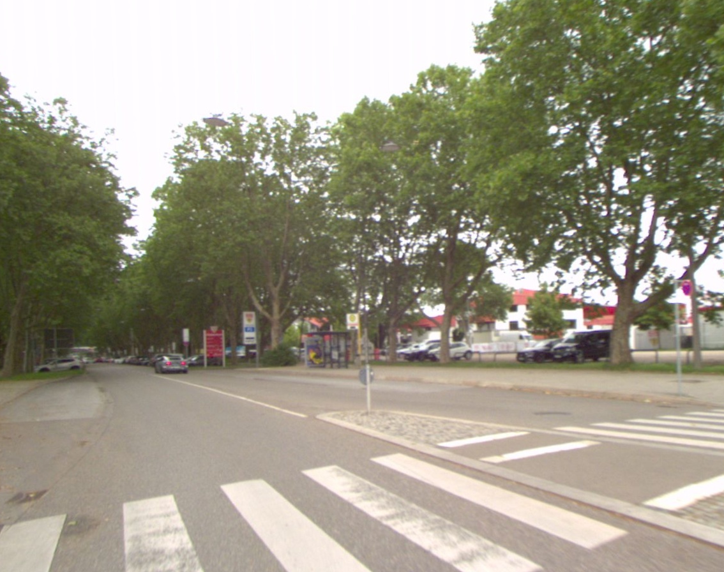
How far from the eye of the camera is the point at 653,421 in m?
12.3

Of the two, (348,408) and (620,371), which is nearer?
(348,408)

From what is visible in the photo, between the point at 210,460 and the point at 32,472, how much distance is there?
2572mm

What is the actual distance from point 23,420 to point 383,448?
1207cm

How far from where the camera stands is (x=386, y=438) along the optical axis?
34.7 ft

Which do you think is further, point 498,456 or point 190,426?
point 190,426

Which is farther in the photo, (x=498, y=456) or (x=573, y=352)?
(x=573, y=352)

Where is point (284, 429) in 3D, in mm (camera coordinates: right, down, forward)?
(-1559, 2958, 11800)

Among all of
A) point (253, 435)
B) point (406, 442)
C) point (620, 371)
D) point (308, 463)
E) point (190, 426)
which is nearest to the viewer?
point (308, 463)

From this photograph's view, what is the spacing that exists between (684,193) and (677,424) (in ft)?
39.2

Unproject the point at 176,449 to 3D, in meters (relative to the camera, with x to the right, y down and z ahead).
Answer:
(-3.19, 2.86, 10.09)

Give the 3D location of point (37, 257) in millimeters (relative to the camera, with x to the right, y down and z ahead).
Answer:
(-19542, -1517, 36960)

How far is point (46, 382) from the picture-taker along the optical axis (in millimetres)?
36725

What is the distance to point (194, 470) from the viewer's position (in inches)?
325

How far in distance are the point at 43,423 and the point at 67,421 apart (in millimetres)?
609

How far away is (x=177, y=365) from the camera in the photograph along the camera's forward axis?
45.1 meters

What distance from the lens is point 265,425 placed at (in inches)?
488

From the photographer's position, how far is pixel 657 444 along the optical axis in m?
9.11

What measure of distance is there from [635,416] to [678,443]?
4.43 meters

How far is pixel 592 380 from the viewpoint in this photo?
71.1ft

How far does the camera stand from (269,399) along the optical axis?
18.9 m

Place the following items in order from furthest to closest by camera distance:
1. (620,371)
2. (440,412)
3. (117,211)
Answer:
(117,211) > (620,371) > (440,412)

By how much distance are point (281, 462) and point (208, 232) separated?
41.7 metres
